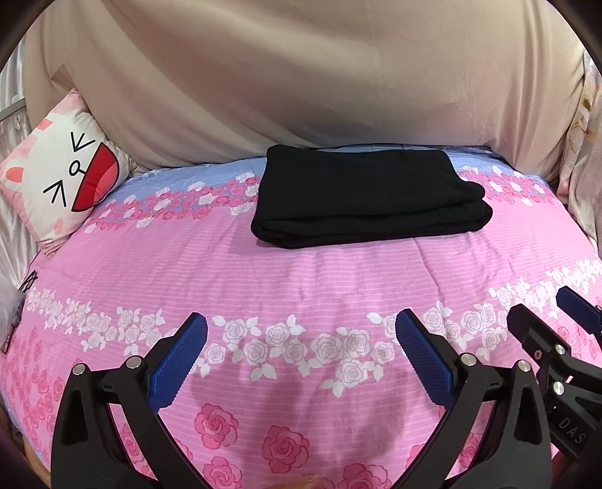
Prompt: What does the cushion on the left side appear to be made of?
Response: The cushion appears to be made of soft fabric.

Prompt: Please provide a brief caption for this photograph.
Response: Folded black cloth on a floral bed

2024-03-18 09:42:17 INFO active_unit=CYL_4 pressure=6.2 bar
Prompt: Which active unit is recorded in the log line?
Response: The active unit recorded is CYL_4.

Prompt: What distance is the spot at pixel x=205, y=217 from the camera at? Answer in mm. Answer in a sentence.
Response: Along the camera's viewing axis, the spot at pixel x=205, y=217 is 333 mm out.

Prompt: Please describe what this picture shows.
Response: A black gripper with blue pads is positioned over a bed with a pink floral sheet, on which a folded black cloth and a cushion with a cartoon face rest.

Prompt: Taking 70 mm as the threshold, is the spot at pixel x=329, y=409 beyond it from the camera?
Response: Yes.

